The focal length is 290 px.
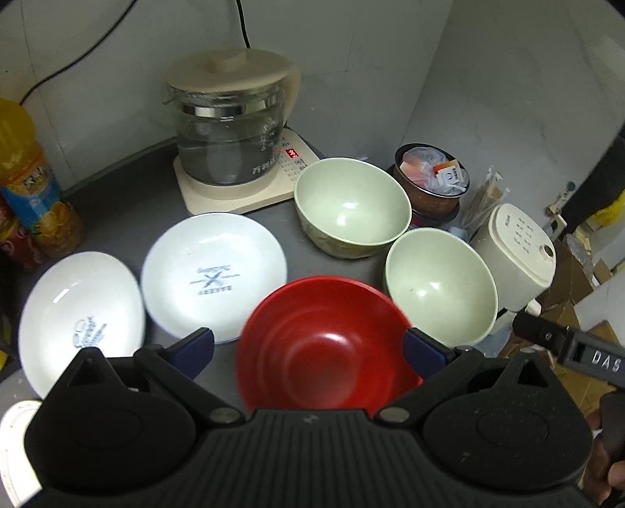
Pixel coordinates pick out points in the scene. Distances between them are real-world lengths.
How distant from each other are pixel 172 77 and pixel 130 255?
247 mm

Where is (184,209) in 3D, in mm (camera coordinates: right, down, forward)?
(-192, -75, 410)

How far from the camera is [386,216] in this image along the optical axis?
412mm

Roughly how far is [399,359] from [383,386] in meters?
0.033

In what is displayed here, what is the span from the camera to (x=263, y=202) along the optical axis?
415 millimetres

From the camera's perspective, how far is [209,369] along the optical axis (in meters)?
0.297

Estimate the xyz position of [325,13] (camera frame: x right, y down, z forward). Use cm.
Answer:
(3.0, -48.0, 41.7)

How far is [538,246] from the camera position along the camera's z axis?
1.652ft

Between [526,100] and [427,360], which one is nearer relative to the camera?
[427,360]

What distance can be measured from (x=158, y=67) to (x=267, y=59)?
176mm

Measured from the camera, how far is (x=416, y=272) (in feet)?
1.237

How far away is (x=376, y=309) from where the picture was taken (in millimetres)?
291

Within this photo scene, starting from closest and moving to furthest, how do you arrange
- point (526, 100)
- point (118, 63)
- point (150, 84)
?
point (118, 63)
point (150, 84)
point (526, 100)

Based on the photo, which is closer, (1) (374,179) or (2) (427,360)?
(2) (427,360)

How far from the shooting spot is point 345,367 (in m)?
0.301

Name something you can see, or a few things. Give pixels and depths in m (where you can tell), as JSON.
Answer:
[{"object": "glass kettle", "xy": [231, 129]}, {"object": "red bowl", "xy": [324, 344], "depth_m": 0.309}, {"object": "white plate", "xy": [213, 279], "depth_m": 0.354}, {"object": "juice bottle", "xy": [29, 184]}, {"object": "pale green bowl", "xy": [440, 285], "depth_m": 0.378}, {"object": "grey bench", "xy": [129, 203], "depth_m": 0.404}]

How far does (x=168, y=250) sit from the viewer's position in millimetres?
346

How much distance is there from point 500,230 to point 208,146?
1.808 ft
